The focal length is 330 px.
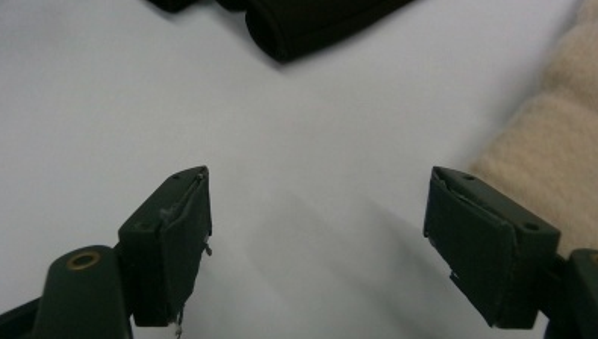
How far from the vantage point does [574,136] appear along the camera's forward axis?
108 mm

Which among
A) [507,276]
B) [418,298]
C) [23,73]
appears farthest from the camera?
[23,73]

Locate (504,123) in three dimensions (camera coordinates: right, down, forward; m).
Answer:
(0.087, -0.020, 0.141)

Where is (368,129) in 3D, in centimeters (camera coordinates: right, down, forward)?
(3.0, -1.7, 14.2)

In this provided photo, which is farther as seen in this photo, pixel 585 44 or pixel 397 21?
pixel 397 21

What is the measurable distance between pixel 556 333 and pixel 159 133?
0.486 feet

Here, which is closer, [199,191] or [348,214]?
[199,191]

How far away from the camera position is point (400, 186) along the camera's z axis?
0.421ft

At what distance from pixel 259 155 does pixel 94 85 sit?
101mm

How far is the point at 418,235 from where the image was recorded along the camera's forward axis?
0.389ft

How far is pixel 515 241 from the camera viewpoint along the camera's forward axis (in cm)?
6.3

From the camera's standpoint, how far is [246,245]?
120mm

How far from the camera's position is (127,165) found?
0.141 m

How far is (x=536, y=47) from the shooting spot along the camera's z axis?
16.5cm

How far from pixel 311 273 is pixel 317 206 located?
0.025 m

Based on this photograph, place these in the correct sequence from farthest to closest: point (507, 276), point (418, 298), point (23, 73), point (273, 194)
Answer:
point (23, 73), point (273, 194), point (418, 298), point (507, 276)

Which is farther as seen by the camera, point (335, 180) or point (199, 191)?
point (335, 180)

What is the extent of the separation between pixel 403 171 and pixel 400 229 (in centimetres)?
2.4

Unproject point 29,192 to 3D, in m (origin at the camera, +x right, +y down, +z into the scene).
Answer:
(-0.116, 0.010, 0.137)

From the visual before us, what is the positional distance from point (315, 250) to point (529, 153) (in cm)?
7.7

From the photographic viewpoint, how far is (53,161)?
0.145 metres

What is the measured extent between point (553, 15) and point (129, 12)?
240mm

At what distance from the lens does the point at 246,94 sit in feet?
0.517
